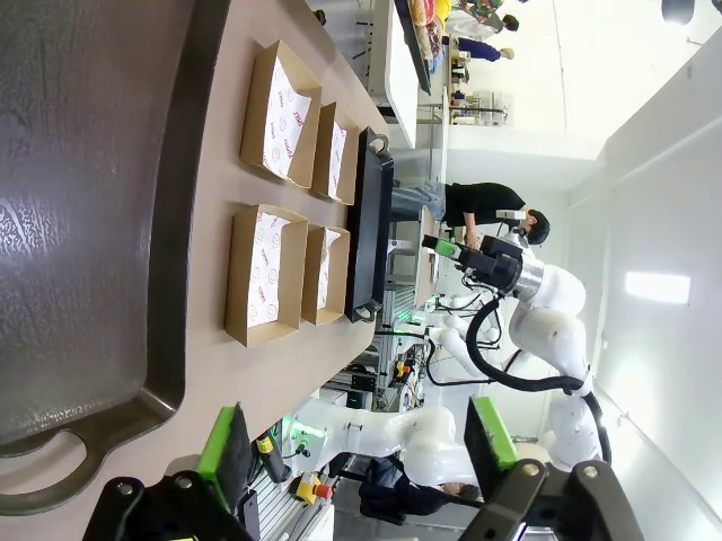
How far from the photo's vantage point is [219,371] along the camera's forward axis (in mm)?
393

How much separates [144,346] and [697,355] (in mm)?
2952

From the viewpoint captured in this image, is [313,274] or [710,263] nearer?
[313,274]

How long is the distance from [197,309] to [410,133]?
135.3 centimetres

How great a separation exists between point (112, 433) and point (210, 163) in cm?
24.4

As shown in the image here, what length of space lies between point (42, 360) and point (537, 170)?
4.60 metres

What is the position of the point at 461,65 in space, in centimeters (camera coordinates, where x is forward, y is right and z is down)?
(411.4, 114.6, -237.9)

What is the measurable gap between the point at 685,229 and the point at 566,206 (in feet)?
6.83

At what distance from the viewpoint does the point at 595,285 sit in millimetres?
3730

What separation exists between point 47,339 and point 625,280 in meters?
3.90

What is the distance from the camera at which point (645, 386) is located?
8.408 ft

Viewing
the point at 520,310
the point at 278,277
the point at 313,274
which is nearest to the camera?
the point at 278,277

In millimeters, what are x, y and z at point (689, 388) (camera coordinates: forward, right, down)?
(1996, 2170, 739)

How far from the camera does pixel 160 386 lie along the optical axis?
287 millimetres

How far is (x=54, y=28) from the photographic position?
159mm

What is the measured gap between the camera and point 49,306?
0.19 meters

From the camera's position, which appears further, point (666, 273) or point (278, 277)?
point (666, 273)

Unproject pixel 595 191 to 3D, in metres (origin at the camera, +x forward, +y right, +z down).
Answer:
(3.860, 2.534, -0.921)

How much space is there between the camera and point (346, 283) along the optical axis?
780 millimetres

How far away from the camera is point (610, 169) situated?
3512 mm

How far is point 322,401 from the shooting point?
1.04m

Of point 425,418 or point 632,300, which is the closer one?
point 425,418

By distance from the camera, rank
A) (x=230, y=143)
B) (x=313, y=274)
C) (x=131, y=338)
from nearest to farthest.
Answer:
(x=131, y=338)
(x=230, y=143)
(x=313, y=274)
